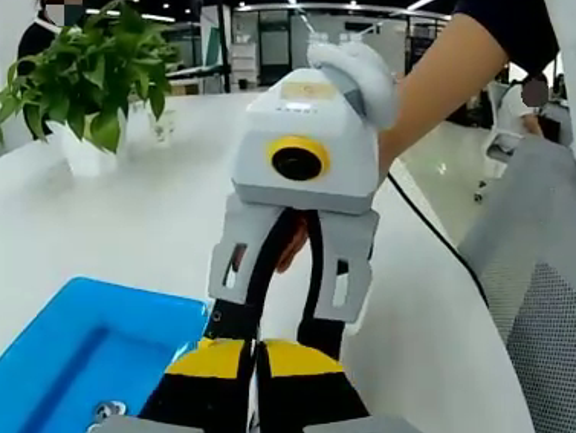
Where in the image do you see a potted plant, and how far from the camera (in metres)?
[84,80], 0.415 metres

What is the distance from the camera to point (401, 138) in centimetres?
23.0

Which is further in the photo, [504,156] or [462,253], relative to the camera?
[504,156]

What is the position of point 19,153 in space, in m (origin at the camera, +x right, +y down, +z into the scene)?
(-0.851, -0.189, 0.751)

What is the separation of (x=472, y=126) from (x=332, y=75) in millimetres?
5747

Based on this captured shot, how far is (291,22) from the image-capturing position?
496.1 cm

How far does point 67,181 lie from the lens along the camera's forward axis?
0.531m

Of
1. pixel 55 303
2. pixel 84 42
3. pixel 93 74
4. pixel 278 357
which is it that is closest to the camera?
pixel 278 357

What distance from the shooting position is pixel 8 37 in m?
1.764

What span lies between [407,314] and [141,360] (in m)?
0.223

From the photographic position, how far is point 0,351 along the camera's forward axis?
181 mm

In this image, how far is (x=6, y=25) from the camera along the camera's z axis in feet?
5.556

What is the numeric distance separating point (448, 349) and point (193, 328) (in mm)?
200

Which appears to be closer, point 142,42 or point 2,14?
point 142,42

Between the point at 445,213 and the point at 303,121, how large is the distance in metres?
2.405

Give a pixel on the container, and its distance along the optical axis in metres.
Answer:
(60,364), 0.181 metres

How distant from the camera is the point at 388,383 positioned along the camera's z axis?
8.00 inches

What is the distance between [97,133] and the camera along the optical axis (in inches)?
18.18

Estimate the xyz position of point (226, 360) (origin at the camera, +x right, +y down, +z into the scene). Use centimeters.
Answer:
(-1.9, 4.6, 9.5)
